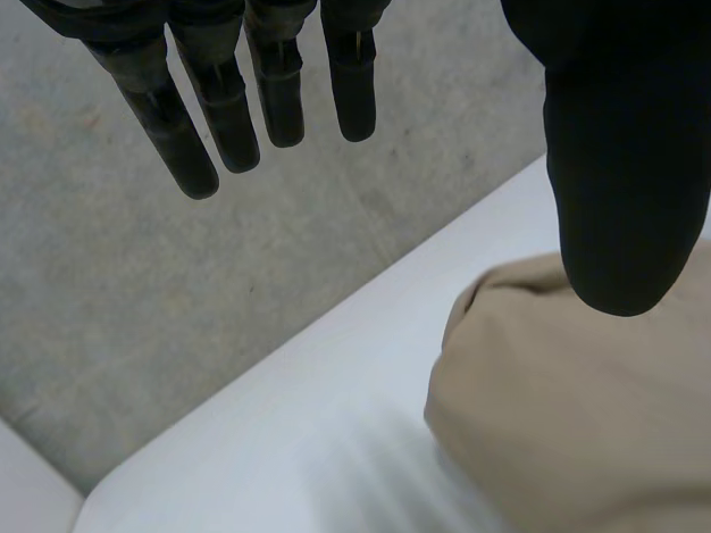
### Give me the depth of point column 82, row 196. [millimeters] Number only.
589

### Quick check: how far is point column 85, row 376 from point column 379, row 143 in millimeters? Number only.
551

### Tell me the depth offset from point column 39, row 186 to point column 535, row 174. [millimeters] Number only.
185

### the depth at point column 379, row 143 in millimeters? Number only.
713

